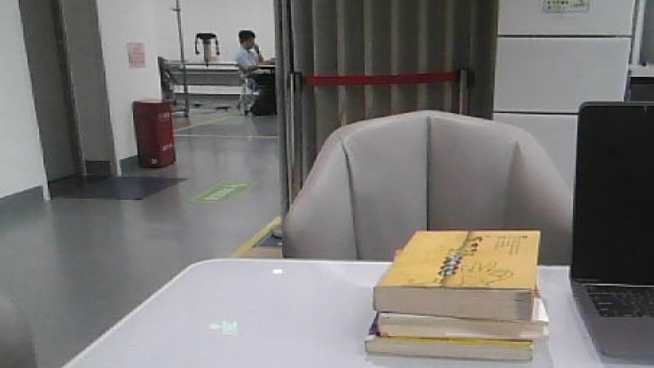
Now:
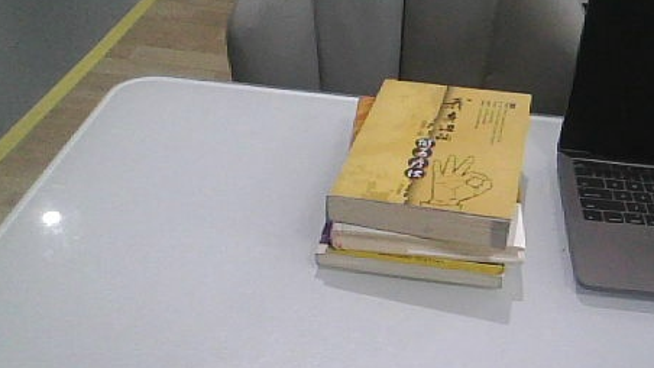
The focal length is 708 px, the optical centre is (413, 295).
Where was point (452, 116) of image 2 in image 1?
[474, 245]
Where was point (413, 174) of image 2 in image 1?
[445, 273]
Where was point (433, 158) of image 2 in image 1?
[461, 265]
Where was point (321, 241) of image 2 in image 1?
[370, 333]
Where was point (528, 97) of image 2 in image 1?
[537, 233]
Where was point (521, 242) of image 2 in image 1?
[544, 319]
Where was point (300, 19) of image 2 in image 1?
[341, 225]
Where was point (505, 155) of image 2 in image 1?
[523, 259]
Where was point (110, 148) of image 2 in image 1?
[187, 296]
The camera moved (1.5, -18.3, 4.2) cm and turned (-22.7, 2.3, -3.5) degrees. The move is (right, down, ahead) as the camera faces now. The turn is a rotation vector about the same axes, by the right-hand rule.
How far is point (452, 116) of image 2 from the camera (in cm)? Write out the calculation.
Match in image 1: (474, 245)
Lens distortion: small
With the camera's turn undone = (474, 245) rotated by (22.7, -2.3, 3.5) degrees = (463, -57)
Shift in y = -57 − 116 = -173 px
Pixels from centre = -57 − 295 = -352 px
Depth = (focal length × move down − pixels from centre × move ahead) ÷ shift = (708 × (-18.3) − (-352) × 4.2) ÷ (-173) = (-12956.4 − (-1478.4)) ÷ (-173) = -11478 ÷ (-173) = 66.3 cm
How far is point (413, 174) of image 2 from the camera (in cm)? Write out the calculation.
Match in image 1: (445, 273)
Lens distortion: small
With the camera's turn undone = (445, 273) rotated by (22.7, -2.3, 3.5) degrees = (429, -26)
Shift in y = -26 − 174 = -200 px
Pixels from centre = -26 − 295 = -321 px
Depth = (focal length × move down − pixels from centre × move ahead) ÷ shift = (708 × (-18.3) − (-321) × 4.2) ÷ (-200) = (-12956.4 − (-1348.2)) ÷ (-200) = -11608.2 ÷ (-200) = 58.0 cm
